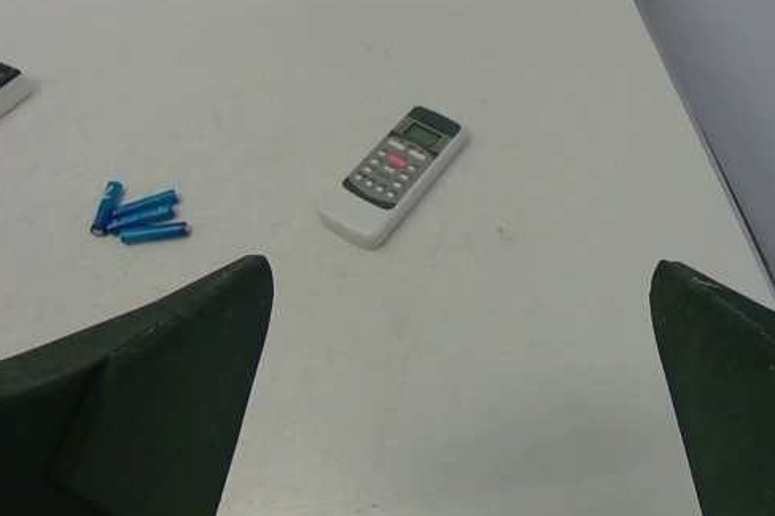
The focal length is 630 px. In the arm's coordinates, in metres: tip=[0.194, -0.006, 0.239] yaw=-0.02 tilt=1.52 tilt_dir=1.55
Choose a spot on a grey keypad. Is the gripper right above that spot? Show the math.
Grey keypad: at (392, 175)
Spot straight below the gripper: (440, 498)
Gap right in the image ≈ -0.043 m
Gap up in the image ≈ 0.214 m
Image right, in the arm's axes = (cos(yaw), sin(yaw)) = (cos(-0.02), sin(-0.02)) = (1.000, -0.020)
Image up, in the arm's axes = (-sin(yaw), cos(yaw)) = (0.020, 1.000)
Move = gap right × image right + gap up × image up = -0.043 × (1.000, -0.020) + 0.214 × (0.020, 1.000) = (-0.039, 0.215) m
Goal = tip + move = (0.194, -0.006) + (-0.039, 0.215) = (0.155, 0.209) m
Distance to move = √((-0.039)² + 0.215²) = 0.219 m
Lined up (within 0.02 m)? 0.219 ≥ 0.02, so no
